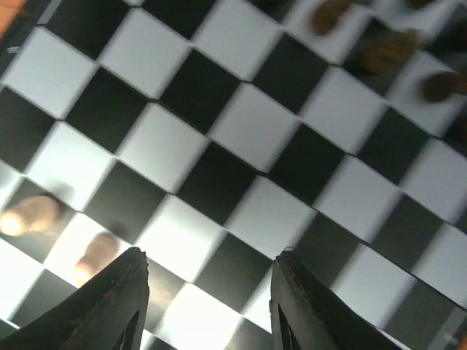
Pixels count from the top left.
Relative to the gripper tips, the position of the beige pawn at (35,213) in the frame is higher.
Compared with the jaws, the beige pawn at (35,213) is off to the left.
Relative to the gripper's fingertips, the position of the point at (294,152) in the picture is higher.
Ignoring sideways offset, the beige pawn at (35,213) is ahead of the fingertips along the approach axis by 4 centimetres.
